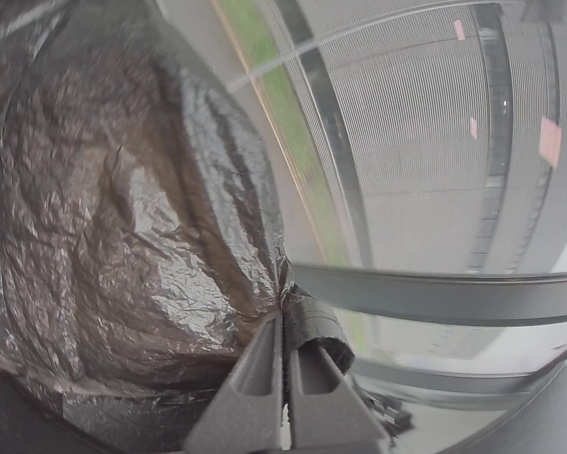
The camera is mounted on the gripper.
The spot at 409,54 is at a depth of 29 cm.
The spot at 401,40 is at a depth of 27 cm.
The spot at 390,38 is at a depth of 28 cm.
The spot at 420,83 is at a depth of 32 cm.
